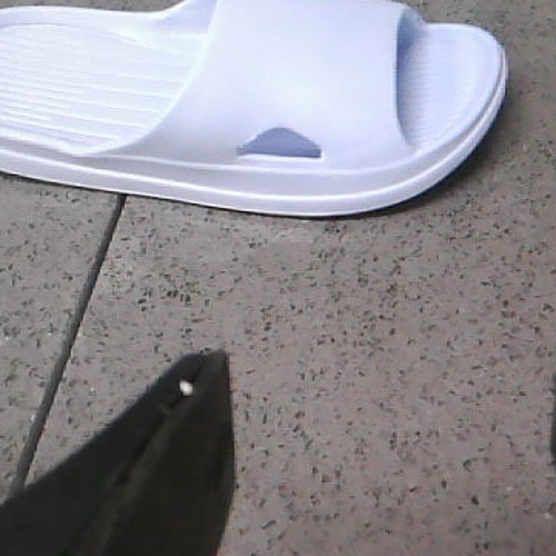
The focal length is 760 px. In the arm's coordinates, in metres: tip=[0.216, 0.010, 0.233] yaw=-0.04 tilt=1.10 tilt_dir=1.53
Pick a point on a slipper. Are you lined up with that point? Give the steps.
Slipper: at (276, 94)
Spot straight below the gripper: below the picture
Error right in the picture ≈ -0.041 m
Error up in the picture ≈ 0.164 m
Picture right, in the arm's axes = (cos(yaw), sin(yaw)) = (cos(-0.04), sin(-0.04)) = (0.999, -0.040)
Picture up, in the arm's axes = (-sin(yaw), cos(yaw)) = (0.040, 0.999)
Move = error right * picture right + error up * picture up = -0.041 * (0.999, -0.040) + 0.164 * (0.040, 0.999) = (-0.034, 0.165) m
Target = tip + move = (0.216, 0.010) + (-0.034, 0.165) = (0.182, 0.175) m
Length of the move = sqrt((-0.034)^2 + 0.165^2) = 0.168 m
Lined up (within 0.02 m)? 0.168 >= 0.02, so no
